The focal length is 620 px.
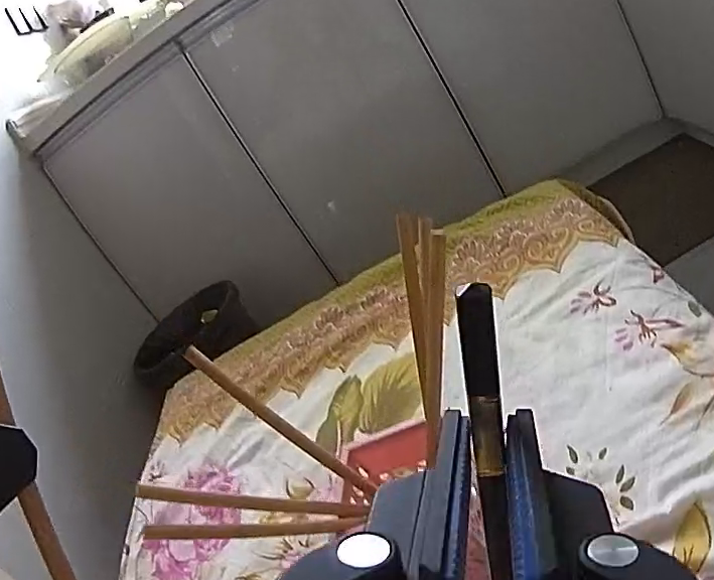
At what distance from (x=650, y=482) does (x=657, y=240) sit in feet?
2.650

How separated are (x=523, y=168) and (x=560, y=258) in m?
0.718

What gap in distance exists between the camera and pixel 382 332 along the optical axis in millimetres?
669

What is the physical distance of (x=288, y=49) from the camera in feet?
3.691

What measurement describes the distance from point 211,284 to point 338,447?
841mm

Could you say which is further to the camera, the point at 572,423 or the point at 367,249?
the point at 367,249

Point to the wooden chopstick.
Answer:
(48, 545)

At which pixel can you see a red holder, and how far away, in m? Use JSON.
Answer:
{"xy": [390, 455], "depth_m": 0.383}

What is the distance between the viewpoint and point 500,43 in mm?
1132

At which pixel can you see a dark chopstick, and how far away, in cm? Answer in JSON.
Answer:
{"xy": [482, 359], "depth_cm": 11.7}

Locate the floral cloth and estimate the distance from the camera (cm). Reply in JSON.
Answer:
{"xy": [652, 380], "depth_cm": 40.5}

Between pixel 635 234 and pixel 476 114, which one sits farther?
pixel 476 114

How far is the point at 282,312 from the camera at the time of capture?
1.368 metres

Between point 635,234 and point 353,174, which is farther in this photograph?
point 353,174

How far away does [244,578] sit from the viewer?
49.3cm

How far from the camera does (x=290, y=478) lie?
566mm

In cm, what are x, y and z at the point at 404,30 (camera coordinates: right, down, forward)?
(7.5, -49.5, 111.8)

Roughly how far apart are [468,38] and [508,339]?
79.5 centimetres

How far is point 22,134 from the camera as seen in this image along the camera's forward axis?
1146mm

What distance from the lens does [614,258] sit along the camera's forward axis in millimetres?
540

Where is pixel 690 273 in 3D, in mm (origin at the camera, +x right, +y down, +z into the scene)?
(542, -27, 914)
